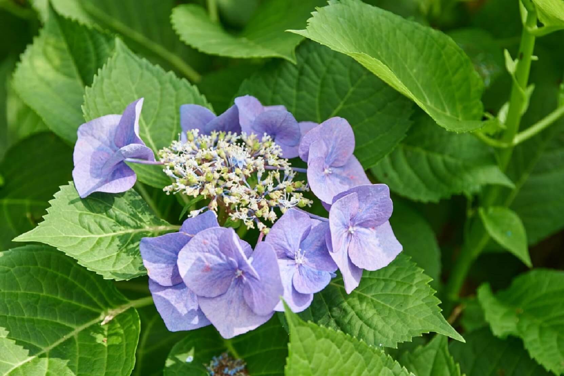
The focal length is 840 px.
How much farther from the camera is the green stem @ [503, 160] than the pale purple flower @ [170, 275]? Give it in meters. Tell me briefly.
Answer: The green stem @ [503, 160] is 0.103 metres farther back.
Report the point-to-point distance between the green stem @ [503, 160] and the pale purple flower @ [170, 275]. Give it in meters. Tell me briefly.
Answer: That's roughly 0.192 metres.
How far does the green leaf @ [336, 97] lie from the point of view of this shot? Give it in meters. Tell me briefly.
Answer: I'd estimate 0.393 metres.
how far point [236, 184] from the lacecap hydrangea @ [249, 199]
Give it in meters. Tell me briefly.
Answer: About 0.008 metres, straight-line.
